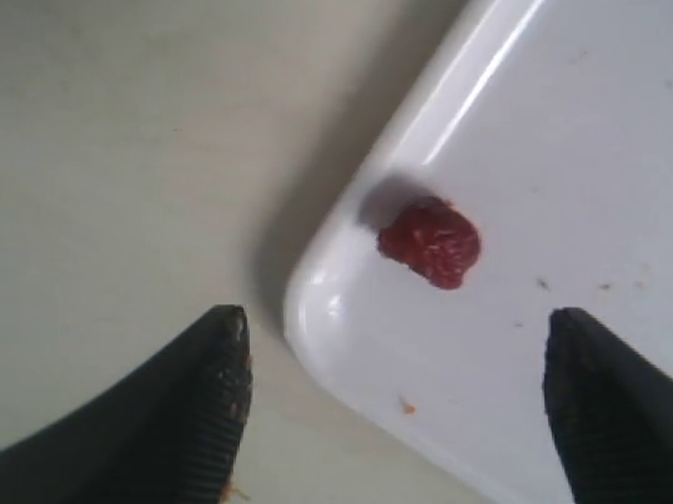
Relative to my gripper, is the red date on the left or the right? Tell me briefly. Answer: Should be right.
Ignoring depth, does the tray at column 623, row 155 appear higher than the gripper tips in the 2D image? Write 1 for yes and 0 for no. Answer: 1.
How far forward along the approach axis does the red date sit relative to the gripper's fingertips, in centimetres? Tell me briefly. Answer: Estimated 5 cm.
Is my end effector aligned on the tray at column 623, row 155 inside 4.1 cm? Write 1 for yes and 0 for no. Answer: 0
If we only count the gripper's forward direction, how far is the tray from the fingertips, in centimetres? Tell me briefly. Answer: Around 7 cm to go.
